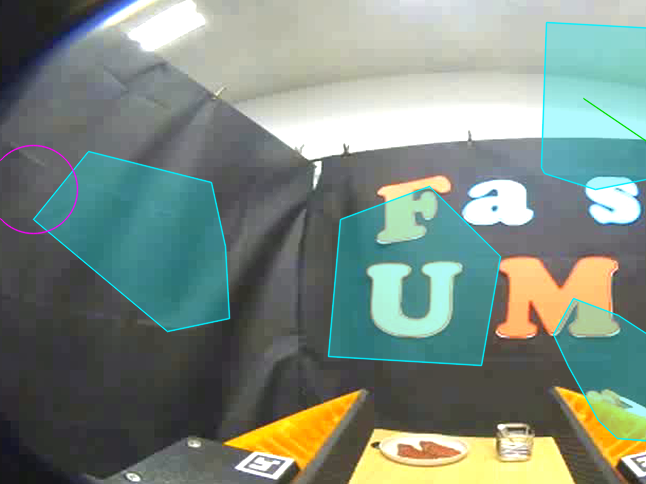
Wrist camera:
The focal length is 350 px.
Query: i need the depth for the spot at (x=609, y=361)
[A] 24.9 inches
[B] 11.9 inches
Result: A
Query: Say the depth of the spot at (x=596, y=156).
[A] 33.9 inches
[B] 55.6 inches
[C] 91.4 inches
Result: A
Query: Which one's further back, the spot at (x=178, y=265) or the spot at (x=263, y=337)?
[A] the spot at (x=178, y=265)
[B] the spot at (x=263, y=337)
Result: B
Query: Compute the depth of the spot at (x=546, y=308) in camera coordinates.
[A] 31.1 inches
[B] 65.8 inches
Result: A
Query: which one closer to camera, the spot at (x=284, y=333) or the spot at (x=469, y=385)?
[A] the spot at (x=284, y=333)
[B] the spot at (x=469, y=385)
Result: B
